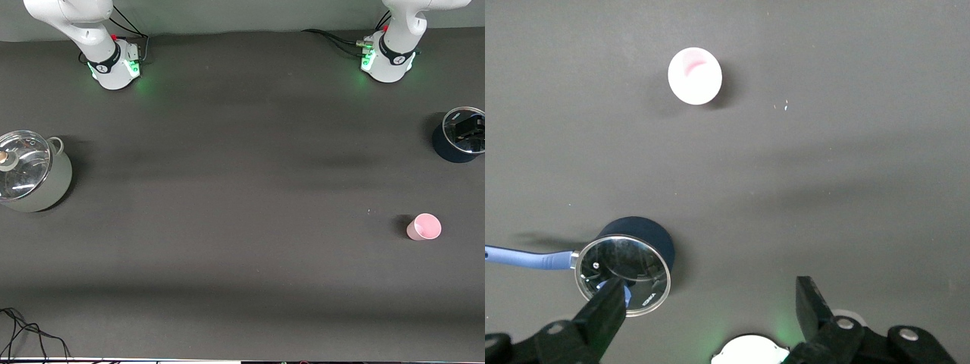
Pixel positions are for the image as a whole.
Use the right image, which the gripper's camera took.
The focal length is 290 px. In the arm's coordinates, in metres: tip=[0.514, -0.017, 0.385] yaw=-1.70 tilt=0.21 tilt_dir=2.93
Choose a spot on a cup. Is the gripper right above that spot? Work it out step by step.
Cup: pixel (696, 77)
Spot straight below the gripper: (727, 156)
Error right in the picture: about -0.047 m
Error up in the picture: about 0.135 m
Picture right, in the arm's axes = (cos(yaw), sin(yaw)) = (cos(-1.70), sin(-1.70)) = (-0.129, -0.992)
Picture up, in the arm's axes = (-sin(yaw), cos(yaw)) = (0.992, -0.129)
Move = error right * picture right + error up * picture up = -0.047 * (-0.129, -0.992) + 0.135 * (0.992, -0.129) = (0.140, 0.029) m
Target = tip + move = (0.514, -0.017) + (0.140, 0.029) = (0.654, 0.012) m
Distance to move = sqrt(0.140^2 + 0.029^2) = 0.143 m
Lined up (within 0.02 m)? 0.143 >= 0.02, so no
